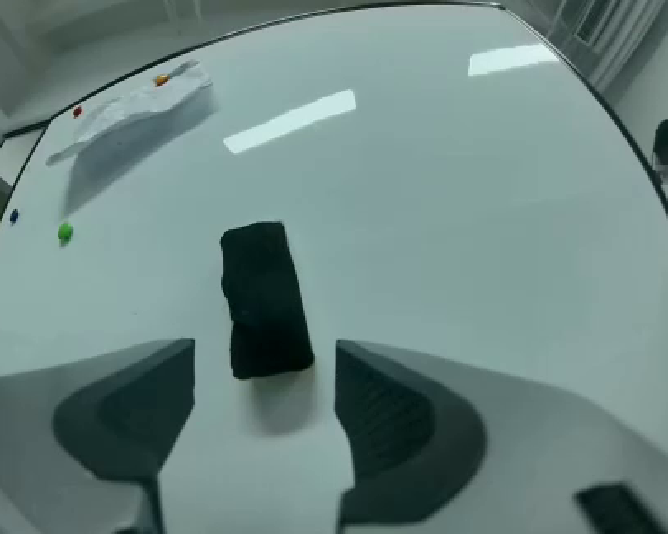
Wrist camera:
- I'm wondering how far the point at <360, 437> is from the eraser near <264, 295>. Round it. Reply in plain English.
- I'd say 4 in.
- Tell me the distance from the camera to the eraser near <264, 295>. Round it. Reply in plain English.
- I'd estimate 6 in.
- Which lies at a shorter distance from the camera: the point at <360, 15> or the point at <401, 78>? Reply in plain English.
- That's the point at <401, 78>.
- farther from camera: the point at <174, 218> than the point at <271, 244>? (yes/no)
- yes
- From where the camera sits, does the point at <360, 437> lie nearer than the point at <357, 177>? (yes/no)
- yes
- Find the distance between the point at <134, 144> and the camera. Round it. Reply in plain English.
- 10 in from the camera.
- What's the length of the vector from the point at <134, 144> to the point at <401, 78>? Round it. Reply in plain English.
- approx 15 in
